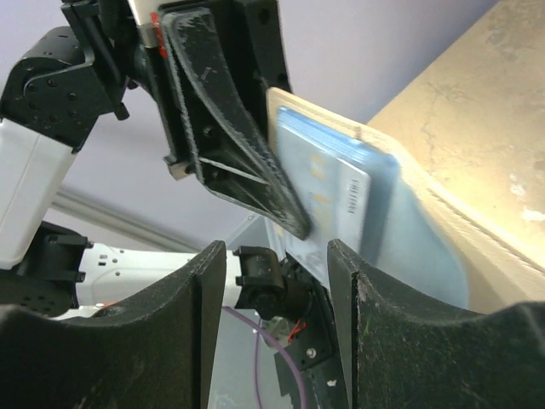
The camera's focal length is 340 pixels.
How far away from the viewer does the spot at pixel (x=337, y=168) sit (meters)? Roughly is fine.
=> 0.14
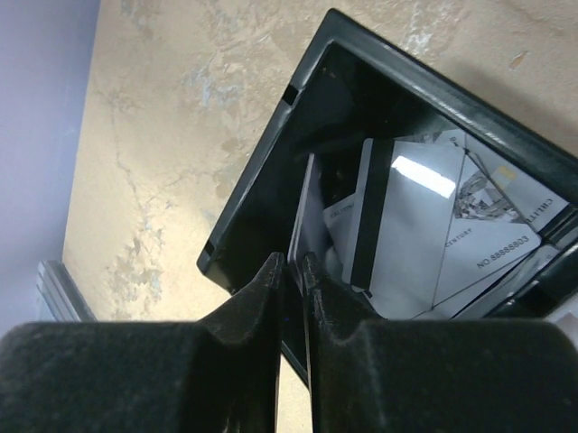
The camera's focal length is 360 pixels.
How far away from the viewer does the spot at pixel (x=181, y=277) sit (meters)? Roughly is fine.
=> 0.35
